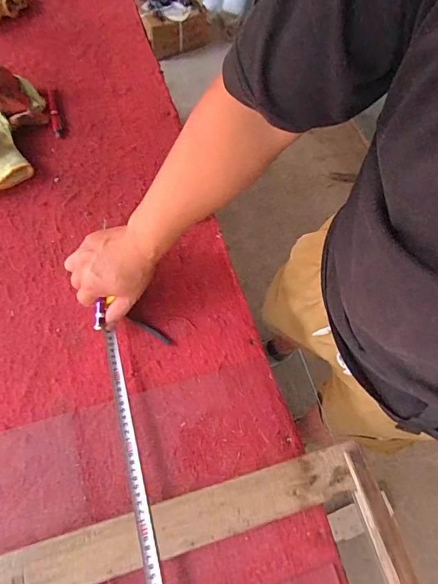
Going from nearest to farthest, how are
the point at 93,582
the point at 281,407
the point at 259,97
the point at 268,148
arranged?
1. the point at 259,97
2. the point at 268,148
3. the point at 93,582
4. the point at 281,407

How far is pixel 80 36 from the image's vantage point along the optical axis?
2.895 ft

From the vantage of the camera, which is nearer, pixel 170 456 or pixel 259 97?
pixel 259 97

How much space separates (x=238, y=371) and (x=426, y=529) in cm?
118.7

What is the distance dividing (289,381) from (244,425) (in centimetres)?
83.8

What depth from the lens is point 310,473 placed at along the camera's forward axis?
1.691ft

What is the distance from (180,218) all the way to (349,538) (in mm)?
1216

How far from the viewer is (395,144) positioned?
0.268m

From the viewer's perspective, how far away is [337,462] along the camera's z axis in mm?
524

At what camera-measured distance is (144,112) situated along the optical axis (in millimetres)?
795

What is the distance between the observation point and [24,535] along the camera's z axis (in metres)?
0.482

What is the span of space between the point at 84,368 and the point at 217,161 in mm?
366

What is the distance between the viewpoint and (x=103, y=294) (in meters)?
0.542

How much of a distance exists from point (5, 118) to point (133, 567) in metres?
0.801

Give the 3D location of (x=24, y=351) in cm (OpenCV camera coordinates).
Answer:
(-30.1, 9.3, 58.3)

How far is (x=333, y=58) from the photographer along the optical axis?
0.269 meters

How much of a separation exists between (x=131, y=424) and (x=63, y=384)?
0.411 ft

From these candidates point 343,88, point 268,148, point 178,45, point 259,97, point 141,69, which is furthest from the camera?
point 178,45

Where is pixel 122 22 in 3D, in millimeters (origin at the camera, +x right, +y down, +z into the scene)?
(-241, -674, 953)

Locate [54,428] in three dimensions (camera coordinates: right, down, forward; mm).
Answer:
(-235, 195, 538)

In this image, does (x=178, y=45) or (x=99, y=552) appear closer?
(x=99, y=552)

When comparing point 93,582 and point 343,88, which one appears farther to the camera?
point 93,582

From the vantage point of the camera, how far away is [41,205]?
0.698 meters
